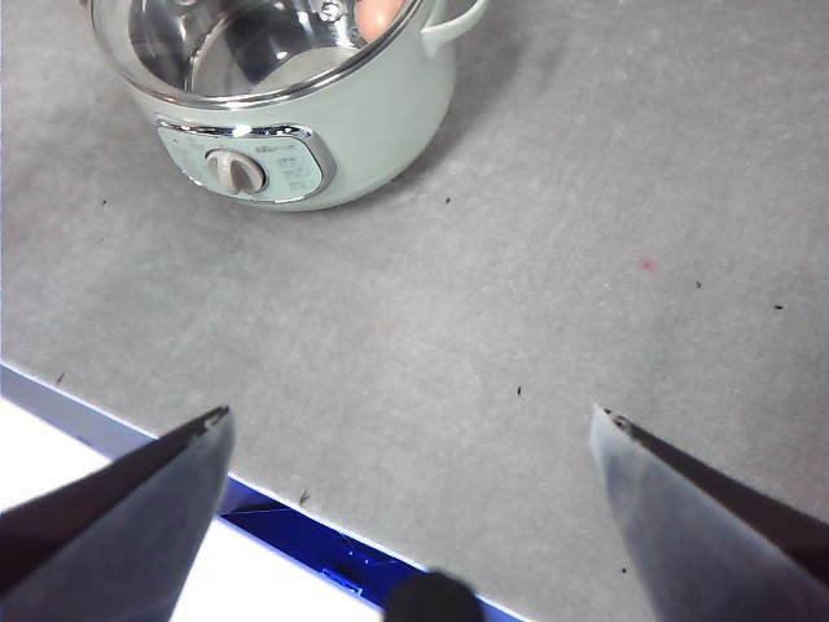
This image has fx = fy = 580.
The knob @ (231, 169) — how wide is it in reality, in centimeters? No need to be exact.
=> 4 centimeters.
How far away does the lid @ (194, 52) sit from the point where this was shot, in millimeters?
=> 456 millimeters.
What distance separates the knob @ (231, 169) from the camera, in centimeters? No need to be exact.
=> 38 centimeters.
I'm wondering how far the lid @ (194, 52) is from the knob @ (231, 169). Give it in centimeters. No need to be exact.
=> 14 centimeters.
